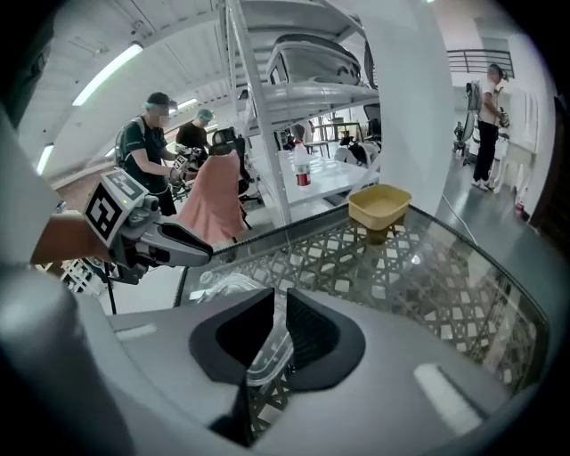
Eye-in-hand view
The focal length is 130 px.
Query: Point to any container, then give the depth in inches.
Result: <223, 288>, 9.5 in
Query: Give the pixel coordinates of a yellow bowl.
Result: <380, 206>
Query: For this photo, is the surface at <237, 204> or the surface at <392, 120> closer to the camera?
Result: surface at <392, 120>
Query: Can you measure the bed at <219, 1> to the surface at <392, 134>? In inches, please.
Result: not in this picture
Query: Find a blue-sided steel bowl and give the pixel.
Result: blue-sided steel bowl not visible
